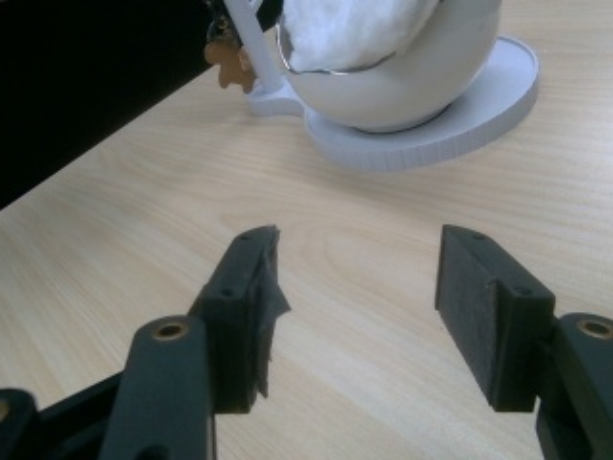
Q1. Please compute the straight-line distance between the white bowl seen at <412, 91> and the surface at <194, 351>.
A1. approx 0.200 metres

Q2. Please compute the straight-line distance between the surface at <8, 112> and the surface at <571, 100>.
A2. approx 0.563 metres

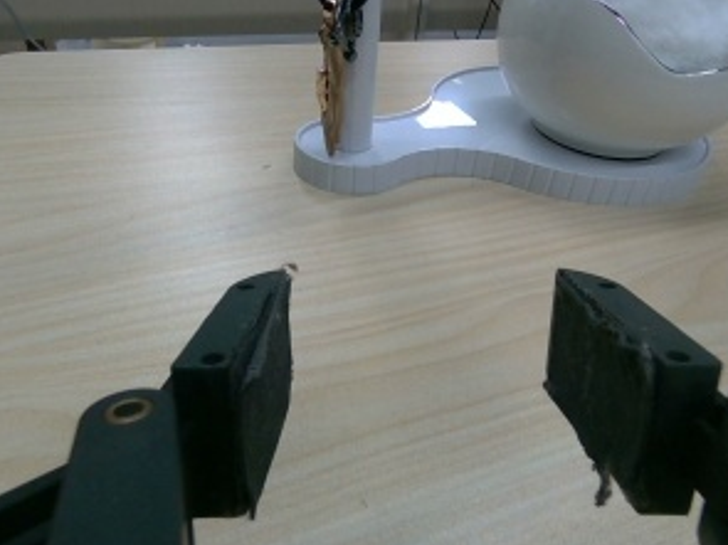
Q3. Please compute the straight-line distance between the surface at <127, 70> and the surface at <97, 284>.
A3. approx 0.237 metres

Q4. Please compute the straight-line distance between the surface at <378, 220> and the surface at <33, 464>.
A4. approx 0.157 metres

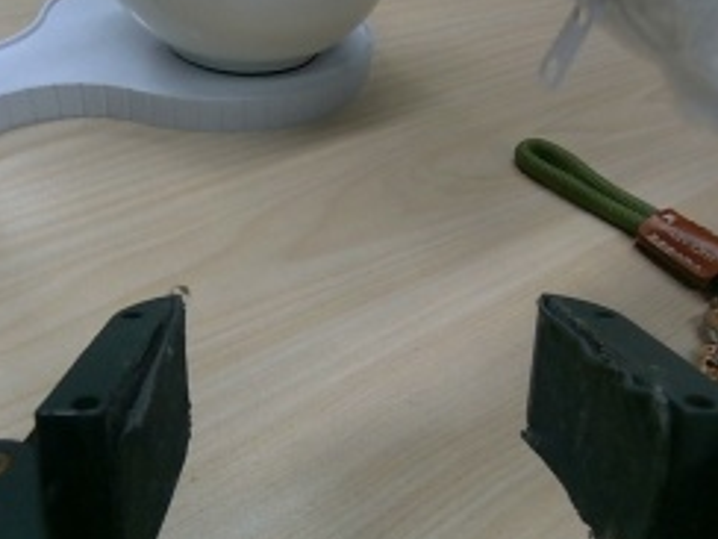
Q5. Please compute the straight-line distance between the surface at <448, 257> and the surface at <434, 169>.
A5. approx 0.058 metres

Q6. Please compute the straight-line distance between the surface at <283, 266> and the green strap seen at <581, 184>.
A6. approx 0.135 metres

